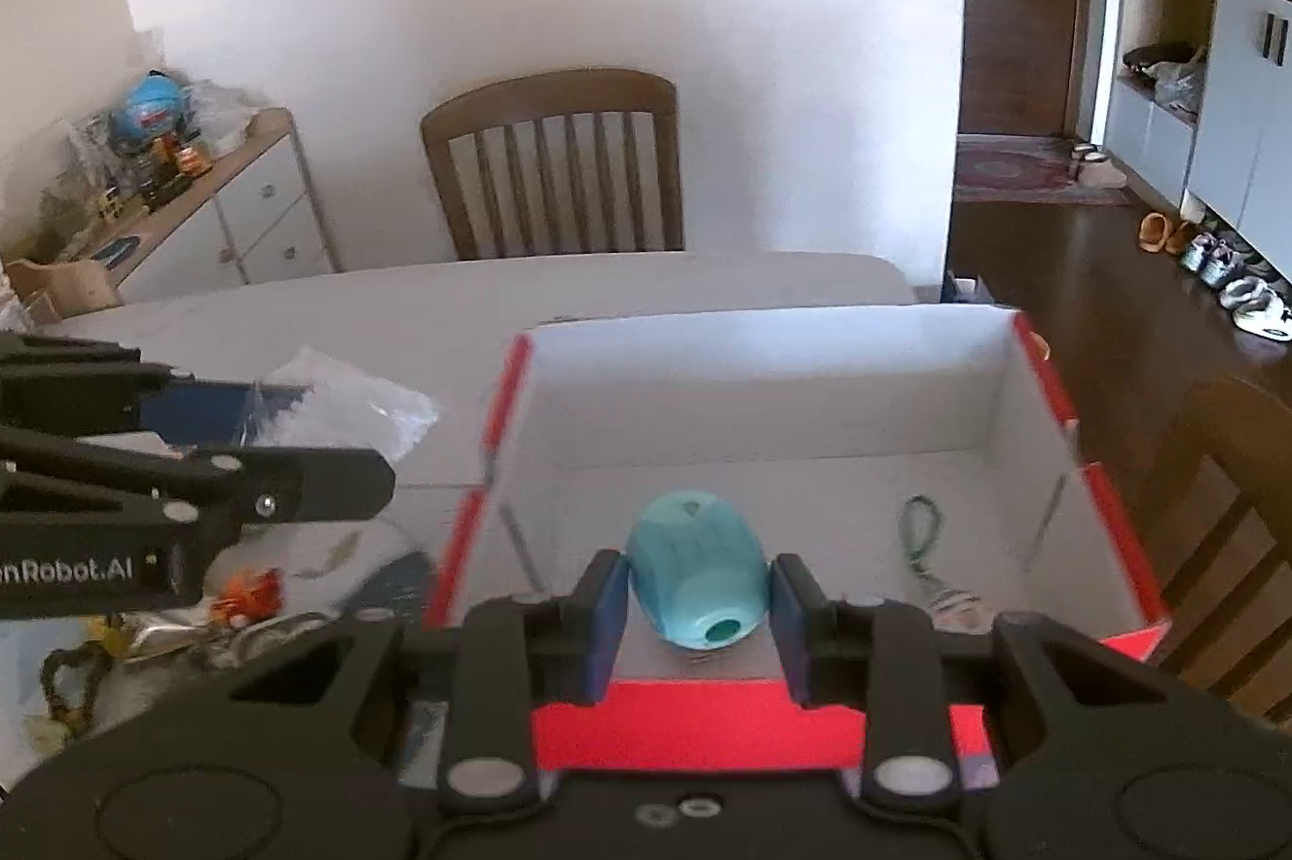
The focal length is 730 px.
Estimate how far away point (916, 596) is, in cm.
36.0
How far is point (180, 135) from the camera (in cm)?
101.9
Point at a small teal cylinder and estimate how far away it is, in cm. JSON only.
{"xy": [698, 563], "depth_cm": 13.1}
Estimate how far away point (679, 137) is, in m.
1.160
